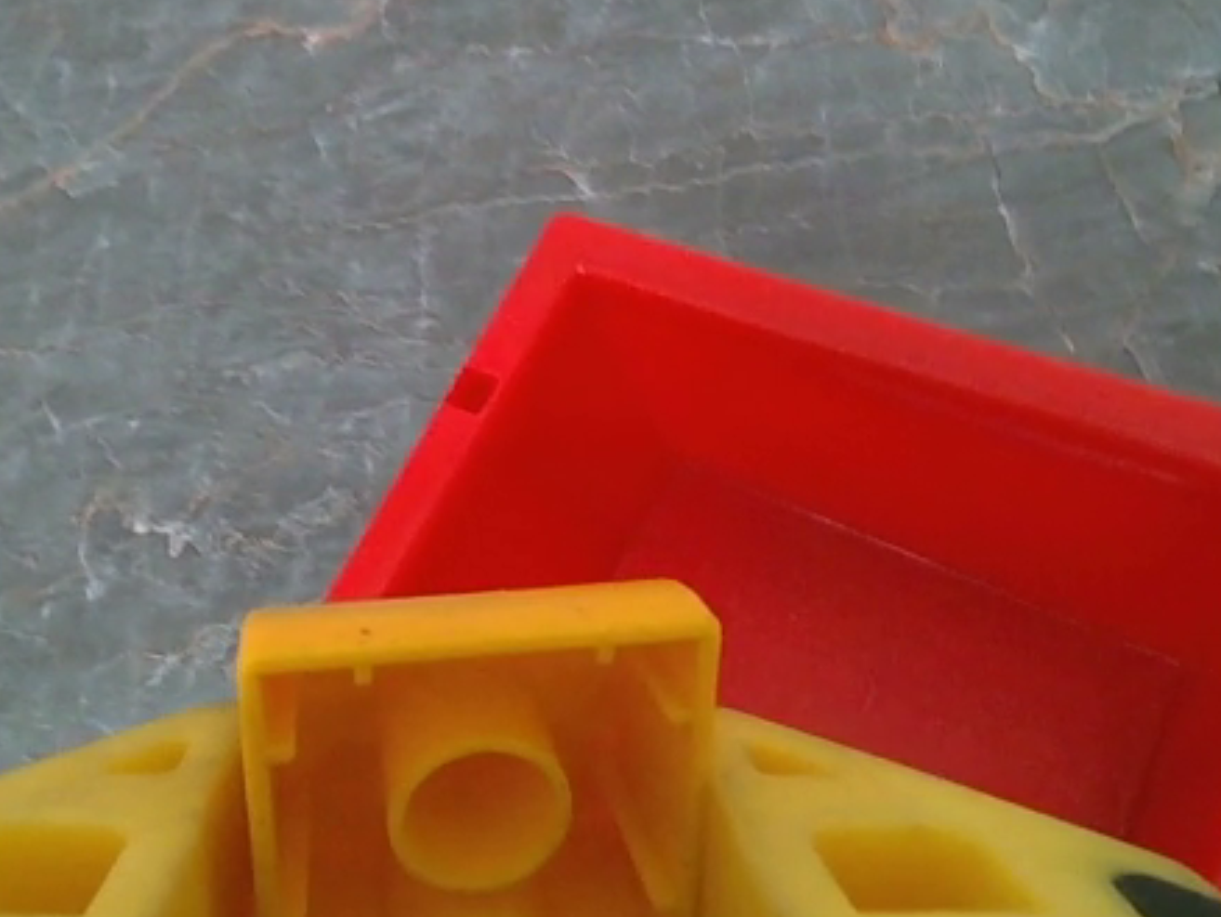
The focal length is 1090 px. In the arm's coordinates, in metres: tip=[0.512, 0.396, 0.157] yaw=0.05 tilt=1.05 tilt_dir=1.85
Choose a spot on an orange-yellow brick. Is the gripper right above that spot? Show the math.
Orange-yellow brick: pixel (478, 790)
Where the gripper would land: (470, 757)
Error right in the image ≈ 0.007 m
Error up in the image ≈ -0.005 m
Image right, in the arm's axes = (cos(yaw), sin(yaw)) = (cos(0.05), sin(0.05)) = (0.999, 0.050)
Image up, in the arm's axes = (-sin(yaw), cos(yaw)) = (-0.050, 0.999)
Move = error right · image right + error up · image up = 0.007 · (0.999, 0.050) + (-0.005) · (-0.050, 0.999) = (0.007, -0.005) m
Target = tip + move = (0.512, 0.396) + (0.007, -0.005) = (0.519, 0.391) m
Distance to move = √(0.007² + (-0.005)²) = 0.009 m
Lined up (within 0.02 m)? 0.009 < 0.02, so yes
